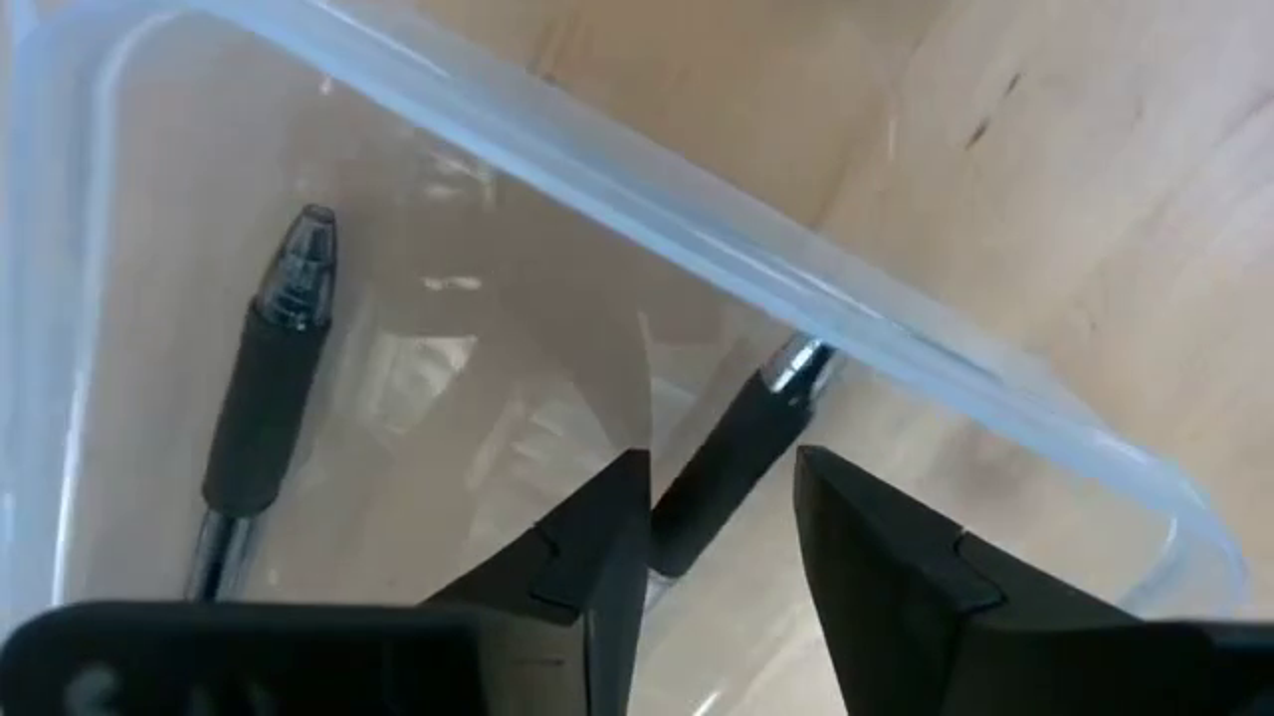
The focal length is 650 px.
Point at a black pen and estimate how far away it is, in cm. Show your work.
Position in the image: (723, 468)
Edge pixels: (701, 448), (752, 486)
Span in the image = sqrt((752 - 701)**2 + (486 - 448)**2) = 64 px
True span ~ 1.1 cm
Depth = focal length * true span / span in the image = 650 * 1.1 / 64 = 11.2 cm
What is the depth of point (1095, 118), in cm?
9.4
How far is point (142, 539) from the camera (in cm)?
12.7
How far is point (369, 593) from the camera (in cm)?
13.2
